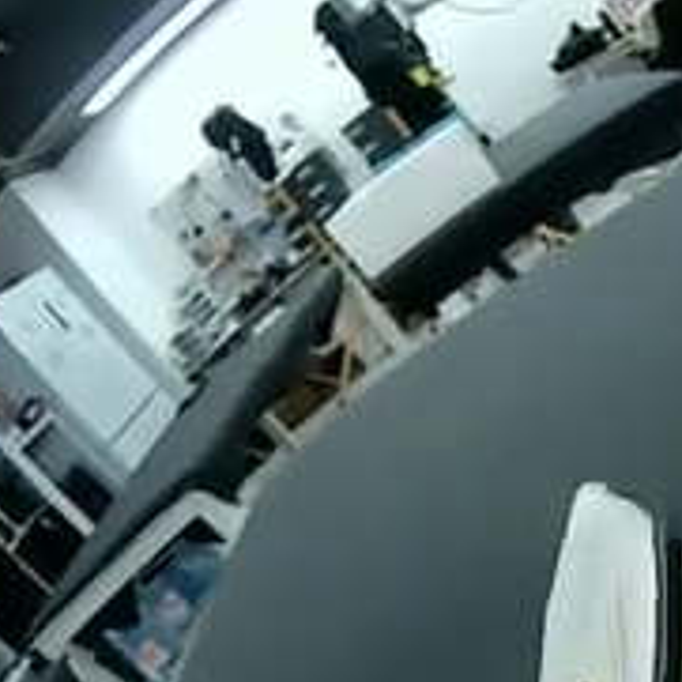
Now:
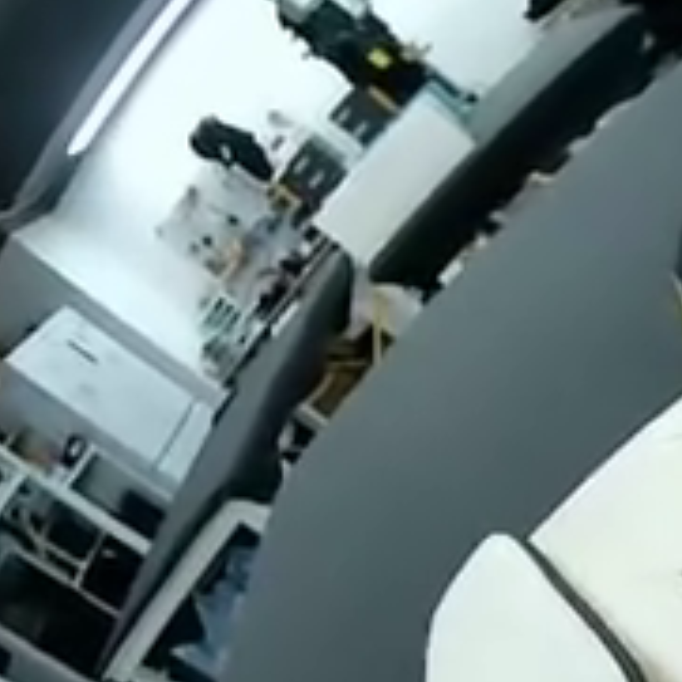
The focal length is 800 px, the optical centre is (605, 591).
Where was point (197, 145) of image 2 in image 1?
[208, 131]
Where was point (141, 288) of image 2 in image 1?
[124, 264]
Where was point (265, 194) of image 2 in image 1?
[264, 194]
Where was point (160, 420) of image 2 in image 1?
[120, 401]
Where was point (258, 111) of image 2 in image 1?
[272, 109]
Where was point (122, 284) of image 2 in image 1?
[107, 256]
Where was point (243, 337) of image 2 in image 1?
[216, 333]
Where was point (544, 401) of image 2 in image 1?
[606, 431]
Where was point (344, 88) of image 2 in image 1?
[362, 103]
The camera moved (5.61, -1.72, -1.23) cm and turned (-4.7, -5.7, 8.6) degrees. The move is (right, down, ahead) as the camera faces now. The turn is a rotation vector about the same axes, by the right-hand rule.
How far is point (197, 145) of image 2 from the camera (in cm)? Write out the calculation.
In image 1: (208, 131)
Lens distortion: too large to triangulate
Estimated depth ≈ 378.5 cm
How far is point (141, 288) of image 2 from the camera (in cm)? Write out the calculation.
In image 1: (124, 264)
Lens distortion: too large to triangulate
Estimated depth ≈ 454.5 cm
